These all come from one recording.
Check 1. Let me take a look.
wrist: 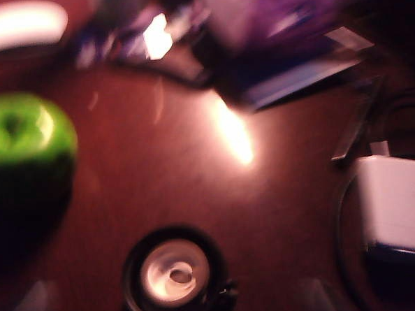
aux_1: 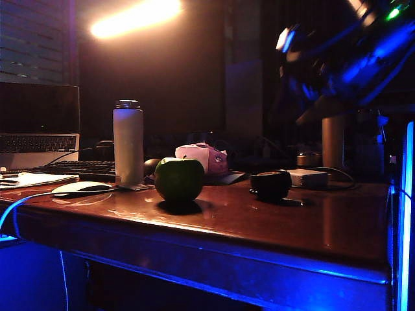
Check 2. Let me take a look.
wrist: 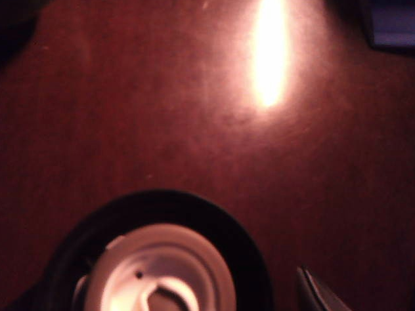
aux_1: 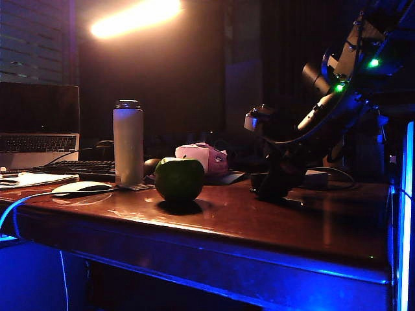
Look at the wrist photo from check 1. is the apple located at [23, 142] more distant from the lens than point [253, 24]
nope

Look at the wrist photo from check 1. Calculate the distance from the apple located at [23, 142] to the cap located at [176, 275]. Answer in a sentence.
From the apple located at [23, 142] to the cap located at [176, 275] it is 0.131 m.

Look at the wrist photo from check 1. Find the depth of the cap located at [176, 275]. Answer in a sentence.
Looking through the camera, the cap located at [176, 275] is about 0.189 m away.

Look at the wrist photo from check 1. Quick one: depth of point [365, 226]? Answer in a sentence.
From where the picture was taken, point [365, 226] is about 0.236 m away.

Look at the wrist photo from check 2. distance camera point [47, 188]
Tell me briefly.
Point [47, 188] has a depth from the camera of 0.120 m.

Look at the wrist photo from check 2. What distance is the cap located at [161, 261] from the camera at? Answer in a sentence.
The camera's distance to the cap located at [161, 261] comes out to 0.085 m.

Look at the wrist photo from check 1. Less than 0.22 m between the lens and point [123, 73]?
nope

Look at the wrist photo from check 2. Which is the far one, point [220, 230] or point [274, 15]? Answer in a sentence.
Of the pair point [220, 230] and point [274, 15], the one farther out is point [274, 15].

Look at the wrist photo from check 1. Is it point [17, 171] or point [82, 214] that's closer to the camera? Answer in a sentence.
The nearer to the camera, of point [17, 171] and point [82, 214], is point [17, 171].

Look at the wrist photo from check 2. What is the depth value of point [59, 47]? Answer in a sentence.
From where the picture was taken, point [59, 47] is about 0.140 m away.

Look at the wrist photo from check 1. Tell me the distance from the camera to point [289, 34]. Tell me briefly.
The z-distance from the camera to point [289, 34] is 0.342 m.

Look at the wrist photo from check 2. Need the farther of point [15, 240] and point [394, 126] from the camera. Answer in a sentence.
Of the two, point [15, 240] and point [394, 126], the farther is point [394, 126].

